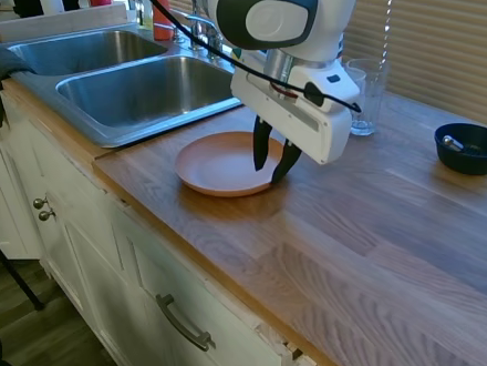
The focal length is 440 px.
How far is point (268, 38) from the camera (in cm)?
45.7
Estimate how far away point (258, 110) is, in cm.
62.2
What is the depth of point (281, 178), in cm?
65.1
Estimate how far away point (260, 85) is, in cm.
60.8
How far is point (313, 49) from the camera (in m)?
0.51
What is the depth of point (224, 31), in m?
0.45
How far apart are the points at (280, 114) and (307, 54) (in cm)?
10.6
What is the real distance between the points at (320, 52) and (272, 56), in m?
0.06
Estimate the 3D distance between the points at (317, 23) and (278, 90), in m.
0.11
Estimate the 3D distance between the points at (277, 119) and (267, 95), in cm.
3.5
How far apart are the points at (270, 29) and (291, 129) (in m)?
0.17
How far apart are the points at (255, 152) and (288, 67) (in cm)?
18.0
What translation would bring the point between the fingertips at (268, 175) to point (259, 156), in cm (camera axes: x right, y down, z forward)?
-1.3, -2.9, -1.5
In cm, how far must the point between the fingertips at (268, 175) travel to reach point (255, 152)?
4.3
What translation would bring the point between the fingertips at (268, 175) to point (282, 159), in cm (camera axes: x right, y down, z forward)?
2.3, -2.5, -5.2
